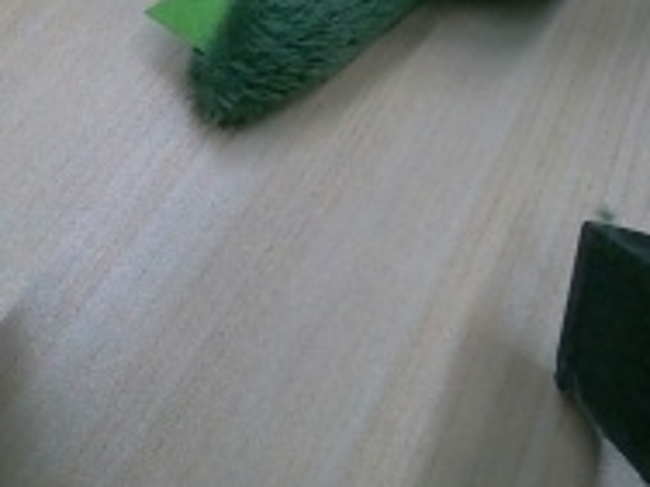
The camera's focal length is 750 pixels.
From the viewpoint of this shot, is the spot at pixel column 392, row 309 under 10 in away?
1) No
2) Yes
2)
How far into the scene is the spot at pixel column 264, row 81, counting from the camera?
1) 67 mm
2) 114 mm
2)
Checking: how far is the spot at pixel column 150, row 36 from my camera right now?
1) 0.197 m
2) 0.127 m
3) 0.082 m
2)
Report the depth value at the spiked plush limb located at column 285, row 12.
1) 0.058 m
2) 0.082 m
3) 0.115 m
3)
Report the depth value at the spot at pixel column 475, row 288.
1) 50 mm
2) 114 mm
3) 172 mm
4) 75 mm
2)
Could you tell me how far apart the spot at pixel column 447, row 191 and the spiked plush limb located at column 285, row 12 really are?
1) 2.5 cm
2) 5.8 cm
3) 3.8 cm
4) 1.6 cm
3)
